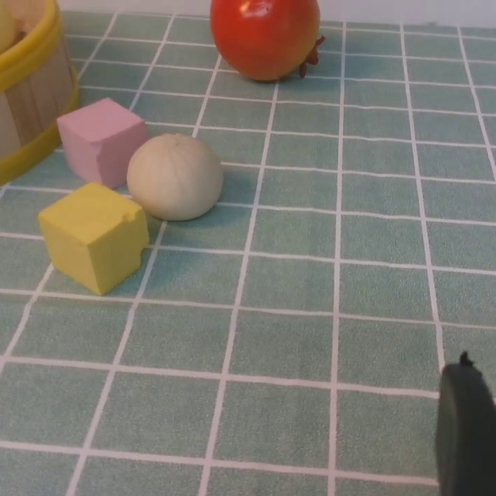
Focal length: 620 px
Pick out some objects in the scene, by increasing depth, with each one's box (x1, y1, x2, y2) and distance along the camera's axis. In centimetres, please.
1. yellow cube: [39, 183, 149, 296], 28.8 cm
2. pink cube: [57, 98, 149, 189], 34.6 cm
3. red pomegranate: [210, 0, 325, 81], 42.3 cm

